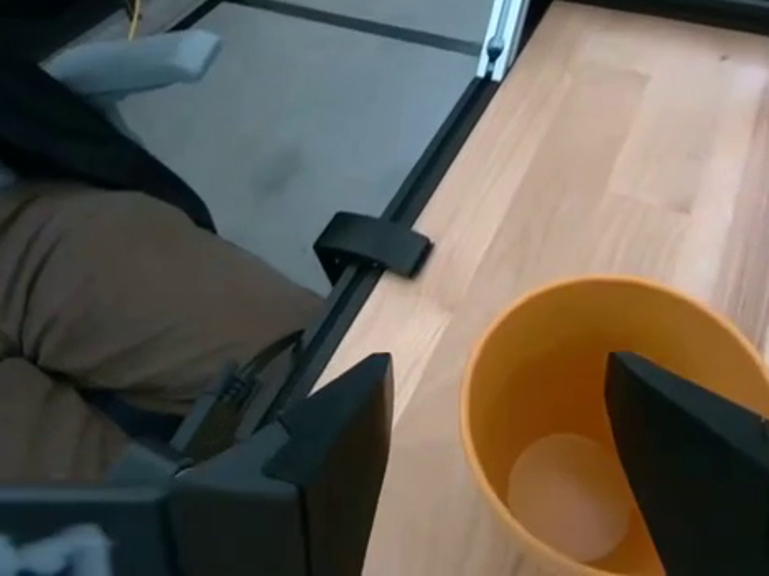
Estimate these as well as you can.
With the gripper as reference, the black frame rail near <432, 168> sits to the left.
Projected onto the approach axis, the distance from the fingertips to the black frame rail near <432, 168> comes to 22.6 cm.
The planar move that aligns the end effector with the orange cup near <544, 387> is 2.4 cm to the right and 4.7 cm down.
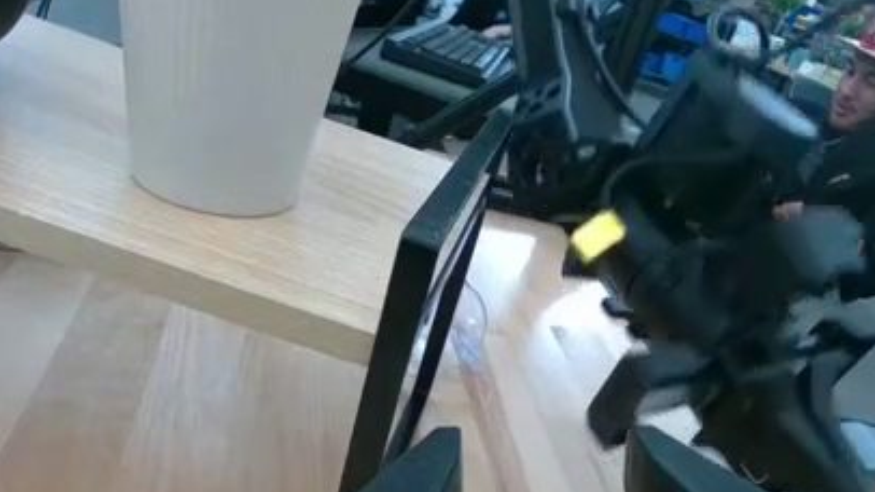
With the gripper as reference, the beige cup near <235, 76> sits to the left.
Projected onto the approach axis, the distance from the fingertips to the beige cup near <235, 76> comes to 12.1 cm.
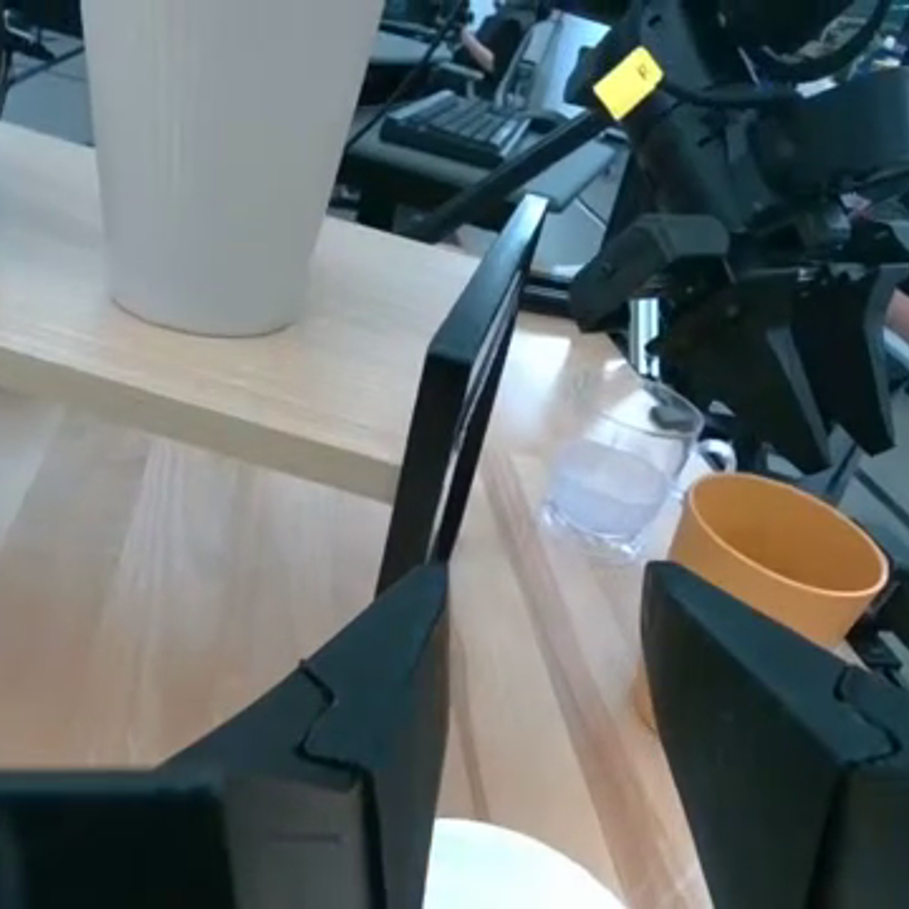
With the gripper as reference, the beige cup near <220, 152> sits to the left.
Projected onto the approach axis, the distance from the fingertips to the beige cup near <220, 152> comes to 12.2 cm.
